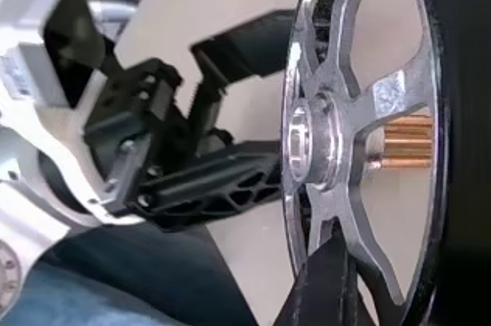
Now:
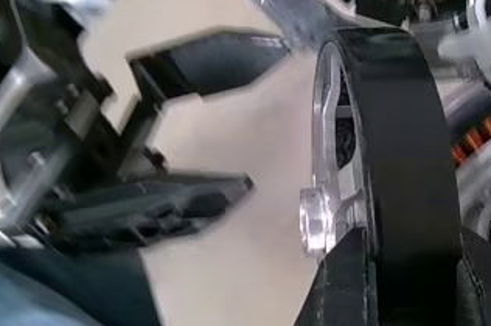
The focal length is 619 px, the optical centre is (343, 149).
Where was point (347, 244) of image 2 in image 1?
on the gripper
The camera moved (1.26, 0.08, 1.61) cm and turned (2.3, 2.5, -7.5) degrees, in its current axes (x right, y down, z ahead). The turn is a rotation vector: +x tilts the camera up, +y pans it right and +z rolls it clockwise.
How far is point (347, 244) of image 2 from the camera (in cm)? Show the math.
Same point in image 1: it moves with the camera, so can't triangulate
Depth: about 8.6 cm
